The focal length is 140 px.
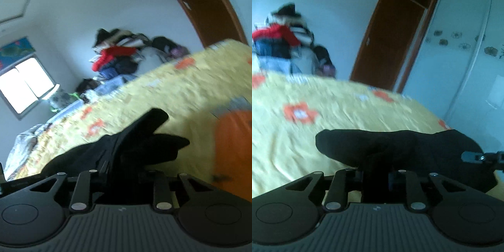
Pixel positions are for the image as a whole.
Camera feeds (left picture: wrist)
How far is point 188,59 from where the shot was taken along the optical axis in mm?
508

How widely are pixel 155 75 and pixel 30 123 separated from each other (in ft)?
7.50

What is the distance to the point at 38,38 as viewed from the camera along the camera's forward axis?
2369mm

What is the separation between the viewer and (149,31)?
6.484 ft

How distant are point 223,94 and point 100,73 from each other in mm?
2031

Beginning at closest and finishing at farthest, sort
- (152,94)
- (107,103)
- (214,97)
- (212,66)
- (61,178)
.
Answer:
(61,178), (214,97), (212,66), (152,94), (107,103)

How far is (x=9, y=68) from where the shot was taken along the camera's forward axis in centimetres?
189.1

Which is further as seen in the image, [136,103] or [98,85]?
[98,85]

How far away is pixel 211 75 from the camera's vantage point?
0.32 metres

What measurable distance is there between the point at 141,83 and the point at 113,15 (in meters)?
2.16

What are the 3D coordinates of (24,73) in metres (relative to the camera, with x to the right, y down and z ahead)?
(-1.928, -1.022, 2.142)

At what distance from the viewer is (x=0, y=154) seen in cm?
155.1

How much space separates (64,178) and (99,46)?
2319mm

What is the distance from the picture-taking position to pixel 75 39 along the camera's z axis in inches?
94.97

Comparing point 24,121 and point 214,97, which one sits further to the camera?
point 24,121

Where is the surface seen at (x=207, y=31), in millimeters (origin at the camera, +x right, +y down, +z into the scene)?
(1219, -1428, 1585)

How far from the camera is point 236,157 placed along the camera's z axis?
13.9 cm
